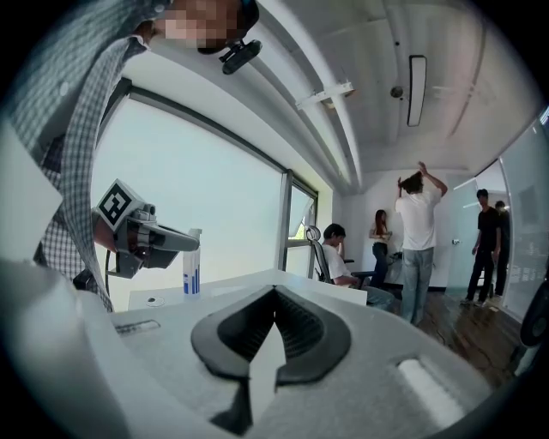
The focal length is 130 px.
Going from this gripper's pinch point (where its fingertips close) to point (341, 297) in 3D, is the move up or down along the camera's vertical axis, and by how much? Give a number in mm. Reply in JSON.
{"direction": "down", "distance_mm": 294}

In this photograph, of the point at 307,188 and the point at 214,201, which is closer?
the point at 214,201

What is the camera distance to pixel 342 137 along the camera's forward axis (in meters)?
2.087

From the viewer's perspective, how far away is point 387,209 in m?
2.212

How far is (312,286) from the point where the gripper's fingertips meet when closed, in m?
0.624

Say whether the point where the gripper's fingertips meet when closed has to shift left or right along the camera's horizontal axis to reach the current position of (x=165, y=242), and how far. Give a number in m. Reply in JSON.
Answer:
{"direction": "left", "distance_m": 0.175}

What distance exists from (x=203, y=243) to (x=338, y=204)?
8.054 feet

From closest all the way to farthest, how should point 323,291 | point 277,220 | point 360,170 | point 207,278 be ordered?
point 323,291, point 207,278, point 277,220, point 360,170

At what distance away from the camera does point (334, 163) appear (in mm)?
1756

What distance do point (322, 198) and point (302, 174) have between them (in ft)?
2.454

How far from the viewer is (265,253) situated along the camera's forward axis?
1.353 m

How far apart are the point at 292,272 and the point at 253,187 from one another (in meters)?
1.302

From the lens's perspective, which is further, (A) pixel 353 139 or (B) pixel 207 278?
(A) pixel 353 139

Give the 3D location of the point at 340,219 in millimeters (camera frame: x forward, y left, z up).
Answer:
(2627, -1392, 6)

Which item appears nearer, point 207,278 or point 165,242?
point 165,242

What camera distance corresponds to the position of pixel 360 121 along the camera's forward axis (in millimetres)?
1886

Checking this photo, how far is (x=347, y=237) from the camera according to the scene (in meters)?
2.668

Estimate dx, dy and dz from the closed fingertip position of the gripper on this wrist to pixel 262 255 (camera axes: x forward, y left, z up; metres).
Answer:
(1.216, 0.125, -0.321)

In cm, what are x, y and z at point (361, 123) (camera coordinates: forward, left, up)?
(193.9, -170.0, 189.2)

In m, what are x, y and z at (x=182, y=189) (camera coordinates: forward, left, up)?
(0.742, 0.619, 0.196)

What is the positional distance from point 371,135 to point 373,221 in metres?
1.901

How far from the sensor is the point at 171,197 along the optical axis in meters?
0.690

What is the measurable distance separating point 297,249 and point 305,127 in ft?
5.108

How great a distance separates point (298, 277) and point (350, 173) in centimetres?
193.0

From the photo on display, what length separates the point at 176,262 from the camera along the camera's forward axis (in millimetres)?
707

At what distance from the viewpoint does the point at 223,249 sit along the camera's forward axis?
98.6 centimetres

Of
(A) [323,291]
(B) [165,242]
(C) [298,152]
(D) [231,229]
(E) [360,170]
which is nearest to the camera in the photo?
(B) [165,242]
